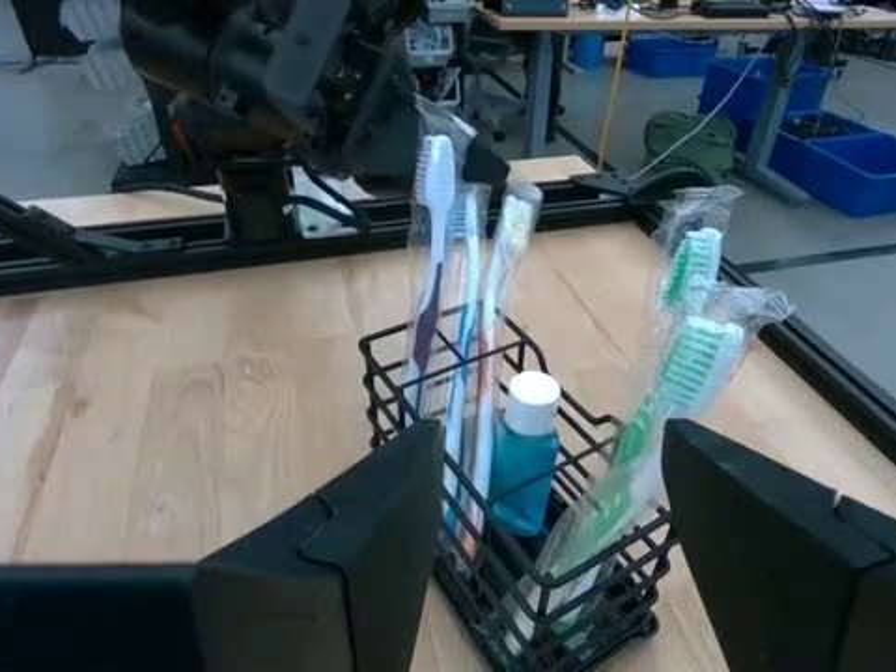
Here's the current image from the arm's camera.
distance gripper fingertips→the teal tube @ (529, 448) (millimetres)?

162

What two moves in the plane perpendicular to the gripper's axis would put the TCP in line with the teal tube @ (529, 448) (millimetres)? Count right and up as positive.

(5, -84)

